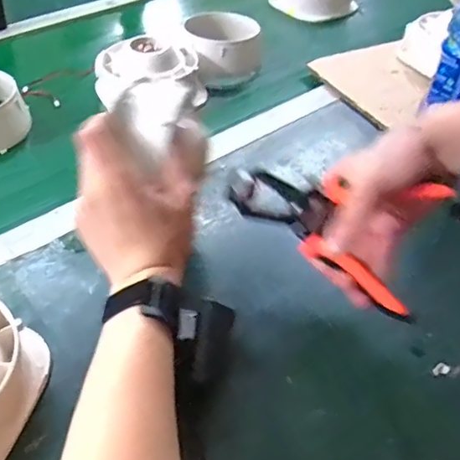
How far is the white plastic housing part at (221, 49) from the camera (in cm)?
76.0
